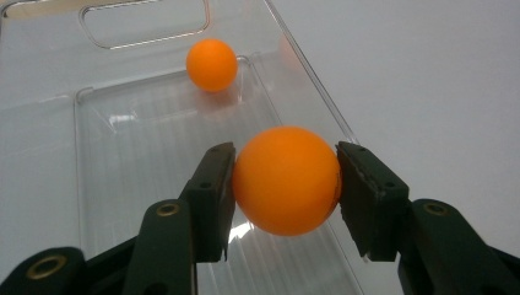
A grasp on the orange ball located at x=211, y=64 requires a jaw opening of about 38 millimetres.
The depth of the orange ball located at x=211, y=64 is 195 millimetres.
